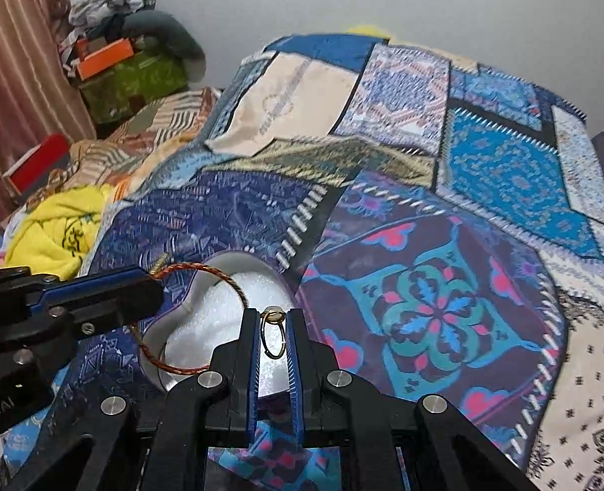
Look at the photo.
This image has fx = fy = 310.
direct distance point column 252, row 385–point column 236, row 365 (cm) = 0.9
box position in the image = column 256, row 288
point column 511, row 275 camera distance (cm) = 19.1
